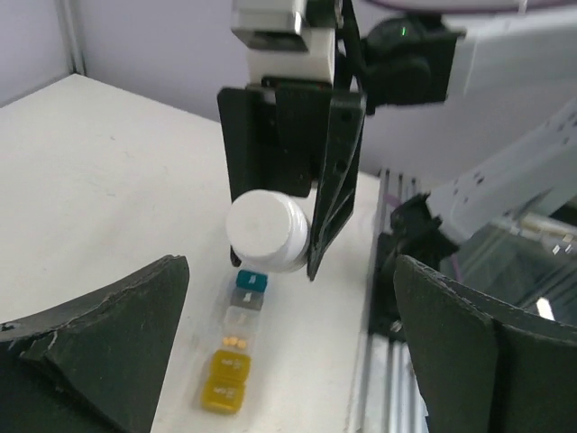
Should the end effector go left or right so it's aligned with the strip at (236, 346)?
left
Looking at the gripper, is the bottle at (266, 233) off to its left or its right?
left
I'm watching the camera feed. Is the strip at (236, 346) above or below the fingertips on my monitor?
below
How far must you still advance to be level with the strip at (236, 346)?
68 millimetres
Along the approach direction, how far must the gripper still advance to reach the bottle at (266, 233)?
40 millimetres
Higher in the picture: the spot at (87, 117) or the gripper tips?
the spot at (87, 117)
